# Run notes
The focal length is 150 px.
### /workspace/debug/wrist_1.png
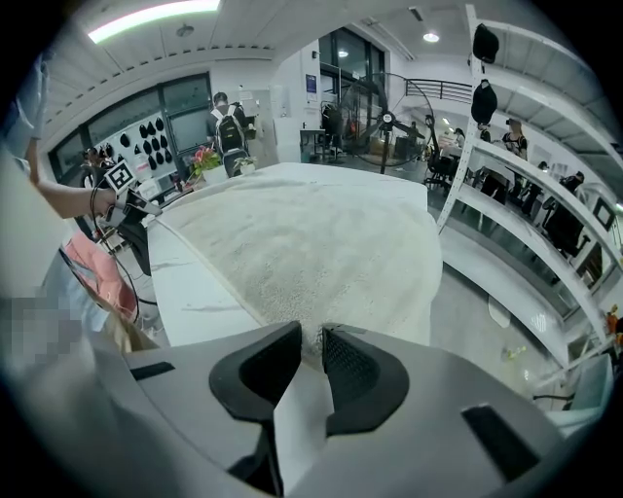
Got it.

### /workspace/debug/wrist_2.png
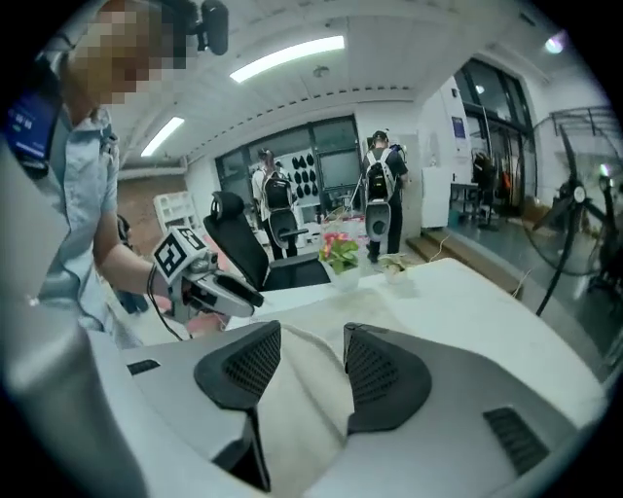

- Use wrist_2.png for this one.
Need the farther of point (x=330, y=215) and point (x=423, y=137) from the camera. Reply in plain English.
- Point (x=330, y=215) is deeper.
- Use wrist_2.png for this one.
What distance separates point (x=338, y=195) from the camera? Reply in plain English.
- Around 3.0 m.
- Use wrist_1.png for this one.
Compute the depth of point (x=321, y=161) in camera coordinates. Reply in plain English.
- It's roughly 3.2 m from the lens.
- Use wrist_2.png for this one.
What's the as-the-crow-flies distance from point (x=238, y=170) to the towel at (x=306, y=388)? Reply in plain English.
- My estimate is 4.2 m.
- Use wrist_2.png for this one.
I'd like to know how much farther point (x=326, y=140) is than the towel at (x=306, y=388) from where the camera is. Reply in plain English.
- That's about 2.5 m.
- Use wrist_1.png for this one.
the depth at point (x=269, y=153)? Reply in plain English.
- Roughly 2.4 m from the viewpoint.
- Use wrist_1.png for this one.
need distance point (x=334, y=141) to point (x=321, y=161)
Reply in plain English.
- The distance is about 0.9 m.
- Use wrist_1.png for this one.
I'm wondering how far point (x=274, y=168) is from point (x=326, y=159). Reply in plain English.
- Roughly 3.6 m in a straight line.
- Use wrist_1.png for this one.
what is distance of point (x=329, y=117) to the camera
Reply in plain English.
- Somewhere near 2.8 m.
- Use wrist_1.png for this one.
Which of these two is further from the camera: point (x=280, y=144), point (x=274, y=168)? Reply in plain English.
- My answer is point (x=280, y=144).
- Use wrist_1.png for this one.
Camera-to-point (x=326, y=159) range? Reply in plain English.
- Maybe 3.5 m.
